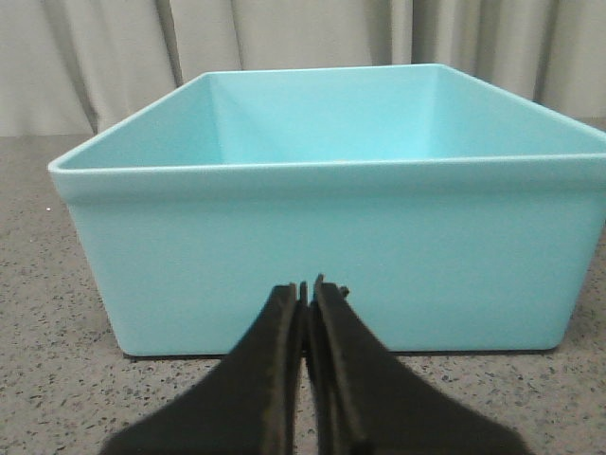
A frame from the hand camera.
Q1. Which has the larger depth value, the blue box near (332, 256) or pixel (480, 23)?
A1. pixel (480, 23)

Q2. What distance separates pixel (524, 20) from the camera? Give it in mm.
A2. 611

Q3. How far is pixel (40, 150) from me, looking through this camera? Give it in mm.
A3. 607

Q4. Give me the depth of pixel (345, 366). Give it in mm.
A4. 78

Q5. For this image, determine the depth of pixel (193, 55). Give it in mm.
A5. 624

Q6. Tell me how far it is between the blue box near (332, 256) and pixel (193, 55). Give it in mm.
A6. 504

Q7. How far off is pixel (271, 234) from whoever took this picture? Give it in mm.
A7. 197

